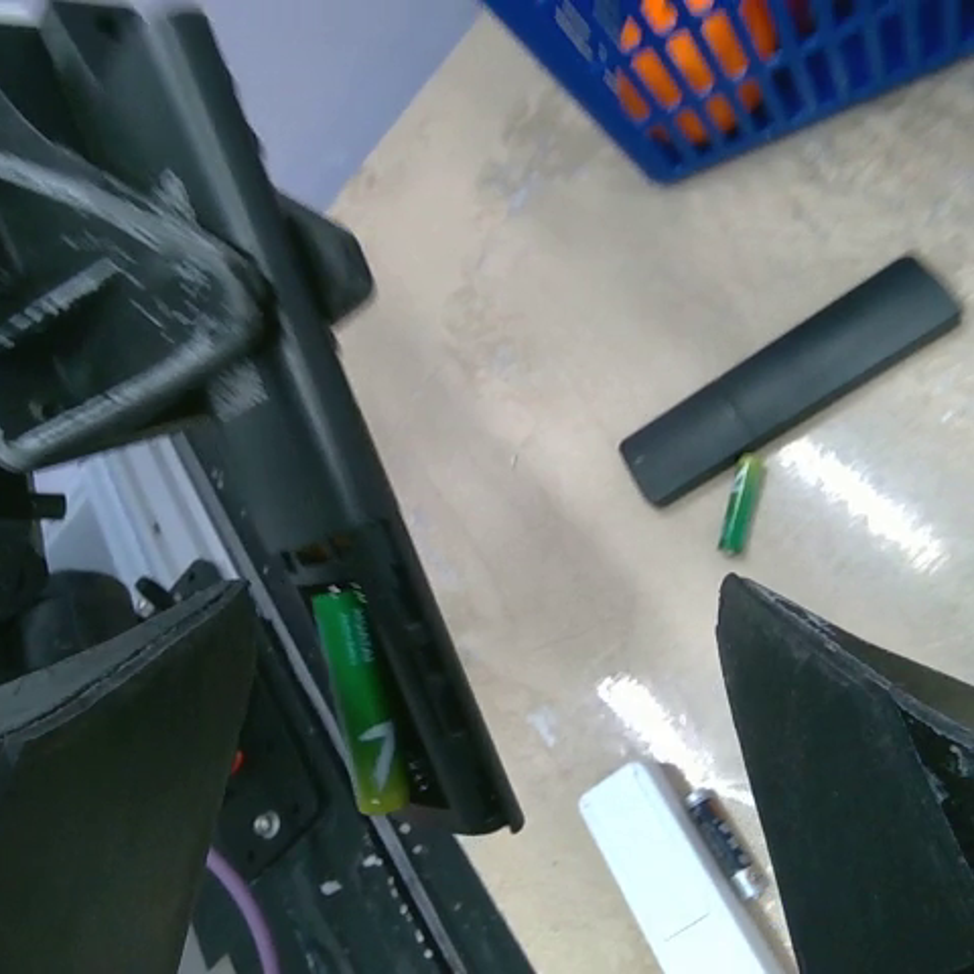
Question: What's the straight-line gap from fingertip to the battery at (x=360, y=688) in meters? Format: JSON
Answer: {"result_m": 0.029}

